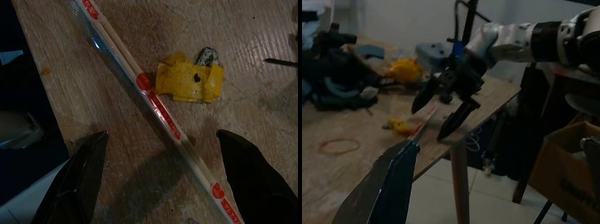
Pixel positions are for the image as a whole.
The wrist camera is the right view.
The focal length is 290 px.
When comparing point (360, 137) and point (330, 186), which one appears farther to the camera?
point (360, 137)

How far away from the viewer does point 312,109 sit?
447 mm

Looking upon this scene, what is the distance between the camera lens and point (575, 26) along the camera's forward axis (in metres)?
0.350

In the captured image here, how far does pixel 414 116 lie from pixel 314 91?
0.179 metres

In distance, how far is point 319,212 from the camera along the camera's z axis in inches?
10.58

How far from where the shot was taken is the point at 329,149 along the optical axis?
359mm

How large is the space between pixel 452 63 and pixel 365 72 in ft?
0.699

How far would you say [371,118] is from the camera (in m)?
0.450

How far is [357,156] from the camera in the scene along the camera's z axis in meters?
0.356

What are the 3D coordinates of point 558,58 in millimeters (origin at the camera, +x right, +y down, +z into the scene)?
(155, -76, 387)

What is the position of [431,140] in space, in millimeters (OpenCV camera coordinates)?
(-28, 42, 423)

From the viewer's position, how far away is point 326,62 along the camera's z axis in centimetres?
53.1

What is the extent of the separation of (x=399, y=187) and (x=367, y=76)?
0.506m

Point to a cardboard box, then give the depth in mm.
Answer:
(570, 176), 851 mm

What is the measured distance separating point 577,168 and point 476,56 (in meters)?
0.576

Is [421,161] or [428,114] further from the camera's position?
[428,114]

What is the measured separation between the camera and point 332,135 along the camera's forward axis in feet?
1.278

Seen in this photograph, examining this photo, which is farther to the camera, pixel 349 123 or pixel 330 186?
pixel 349 123
